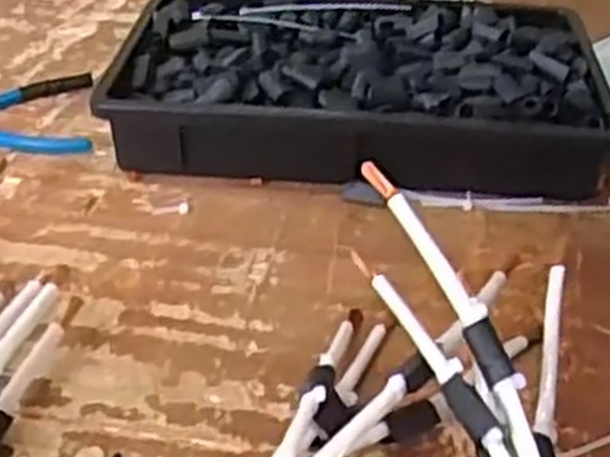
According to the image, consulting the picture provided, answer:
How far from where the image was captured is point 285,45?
779mm

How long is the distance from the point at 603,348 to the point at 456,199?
0.170 m

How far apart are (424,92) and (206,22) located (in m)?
0.212

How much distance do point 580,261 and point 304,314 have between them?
0.188 meters

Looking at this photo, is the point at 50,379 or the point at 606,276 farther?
the point at 606,276

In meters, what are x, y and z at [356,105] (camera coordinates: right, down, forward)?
(0.037, -0.088, 0.689)

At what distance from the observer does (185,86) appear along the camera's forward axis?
70.2 centimetres

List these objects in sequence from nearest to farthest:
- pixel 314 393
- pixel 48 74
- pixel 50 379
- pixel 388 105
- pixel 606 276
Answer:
pixel 314 393, pixel 50 379, pixel 606 276, pixel 388 105, pixel 48 74

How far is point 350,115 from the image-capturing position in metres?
0.657

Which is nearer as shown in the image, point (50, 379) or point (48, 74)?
point (50, 379)

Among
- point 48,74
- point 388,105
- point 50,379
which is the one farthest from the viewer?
point 48,74

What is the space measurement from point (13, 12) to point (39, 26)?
45 millimetres

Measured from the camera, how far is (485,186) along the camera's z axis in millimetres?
683

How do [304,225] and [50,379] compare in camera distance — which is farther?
[304,225]

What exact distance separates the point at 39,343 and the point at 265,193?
218mm

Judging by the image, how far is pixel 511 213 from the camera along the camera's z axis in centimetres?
68.0

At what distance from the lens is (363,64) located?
75.4cm

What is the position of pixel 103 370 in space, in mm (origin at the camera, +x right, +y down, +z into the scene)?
(-109, 77, 535)

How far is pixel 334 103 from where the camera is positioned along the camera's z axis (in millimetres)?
689

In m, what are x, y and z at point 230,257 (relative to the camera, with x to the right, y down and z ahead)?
(-0.048, 0.019, 0.627)

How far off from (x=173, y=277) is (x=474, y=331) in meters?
0.216

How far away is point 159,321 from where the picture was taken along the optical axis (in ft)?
1.873

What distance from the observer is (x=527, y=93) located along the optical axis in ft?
2.251
